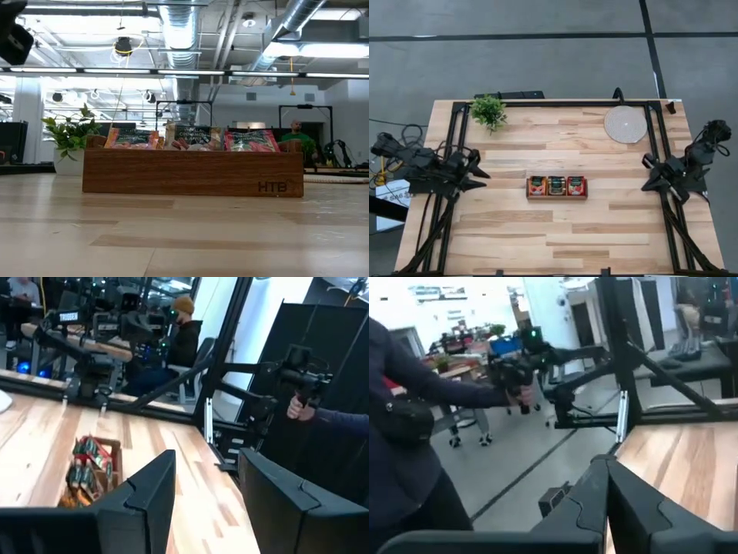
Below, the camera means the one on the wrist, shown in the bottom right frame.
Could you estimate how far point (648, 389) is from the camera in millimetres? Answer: It's about 1112 mm away.
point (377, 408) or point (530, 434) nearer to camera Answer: Point (377, 408).
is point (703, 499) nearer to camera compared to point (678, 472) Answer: Yes
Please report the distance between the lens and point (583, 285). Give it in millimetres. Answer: It's 4189 mm away.
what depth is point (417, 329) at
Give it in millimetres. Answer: The camera is 4943 mm from point (417, 329).
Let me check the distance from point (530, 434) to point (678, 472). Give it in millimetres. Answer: About 3129 mm.
